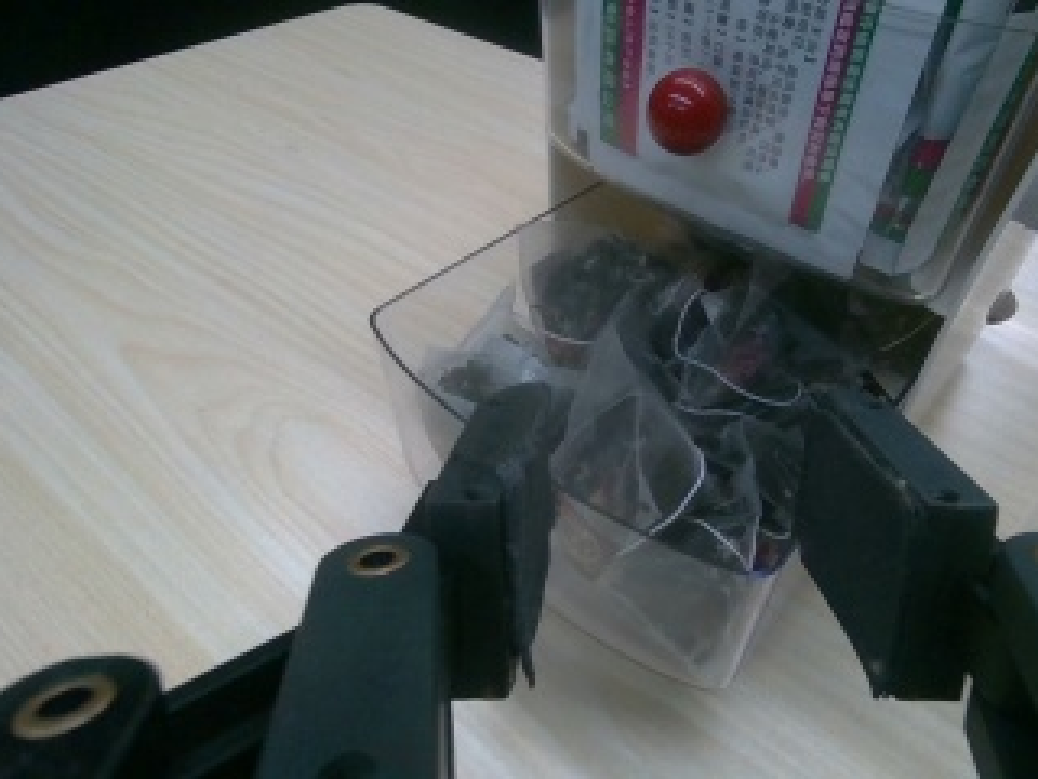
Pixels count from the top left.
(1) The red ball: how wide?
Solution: 17 millimeters
